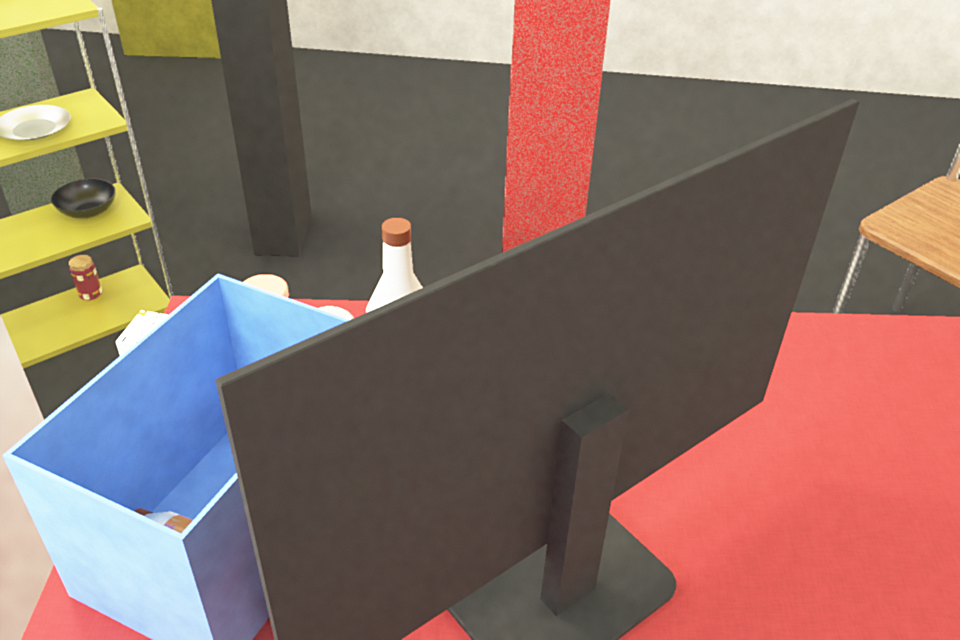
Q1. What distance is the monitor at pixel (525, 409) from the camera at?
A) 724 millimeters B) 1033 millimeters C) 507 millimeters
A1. A) 724 millimeters

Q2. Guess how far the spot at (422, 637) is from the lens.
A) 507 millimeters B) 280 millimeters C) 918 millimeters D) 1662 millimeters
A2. C) 918 millimeters

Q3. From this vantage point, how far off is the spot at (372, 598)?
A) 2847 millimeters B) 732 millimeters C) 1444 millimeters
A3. B) 732 millimeters

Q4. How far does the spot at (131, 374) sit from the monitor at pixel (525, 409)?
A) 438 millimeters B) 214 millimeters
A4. A) 438 millimeters

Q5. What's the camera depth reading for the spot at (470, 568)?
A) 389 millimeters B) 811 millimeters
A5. B) 811 millimeters

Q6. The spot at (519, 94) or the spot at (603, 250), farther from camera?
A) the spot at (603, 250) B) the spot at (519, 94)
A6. B) the spot at (519, 94)

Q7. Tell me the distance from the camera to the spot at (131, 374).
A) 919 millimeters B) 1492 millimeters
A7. A) 919 millimeters

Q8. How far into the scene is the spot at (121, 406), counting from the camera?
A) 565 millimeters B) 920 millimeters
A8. B) 920 millimeters

